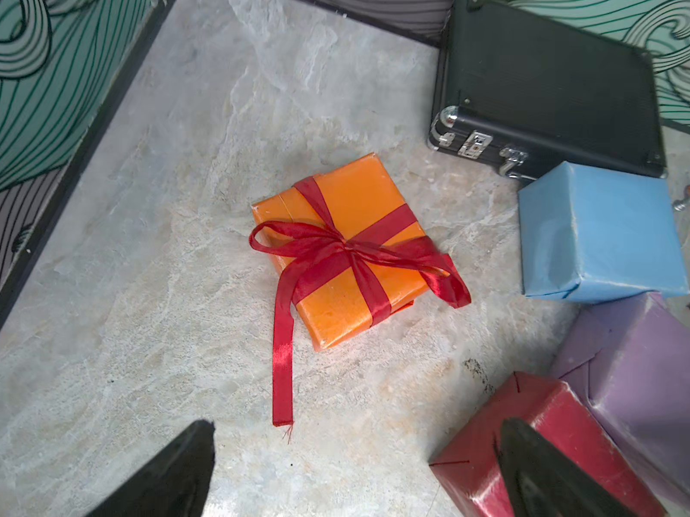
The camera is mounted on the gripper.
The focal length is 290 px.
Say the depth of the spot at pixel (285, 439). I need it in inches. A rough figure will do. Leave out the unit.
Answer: 11
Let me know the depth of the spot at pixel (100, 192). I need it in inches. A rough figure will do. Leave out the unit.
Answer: 13
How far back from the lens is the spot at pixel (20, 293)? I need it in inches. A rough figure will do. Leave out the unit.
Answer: 12
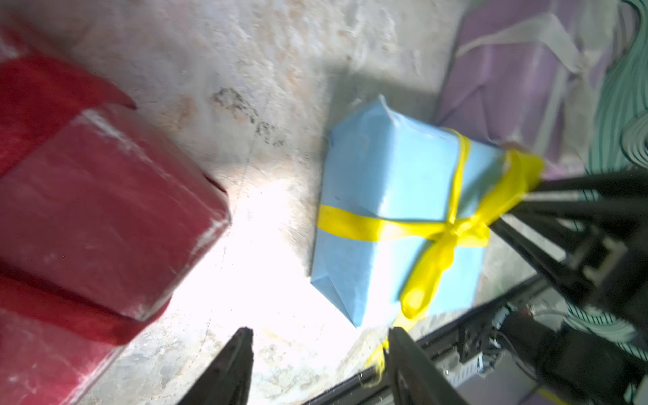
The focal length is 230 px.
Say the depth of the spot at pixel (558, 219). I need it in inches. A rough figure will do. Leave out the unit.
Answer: 6
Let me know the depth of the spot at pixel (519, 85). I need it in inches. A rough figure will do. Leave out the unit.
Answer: 8
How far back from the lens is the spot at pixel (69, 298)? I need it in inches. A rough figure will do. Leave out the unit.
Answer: 3
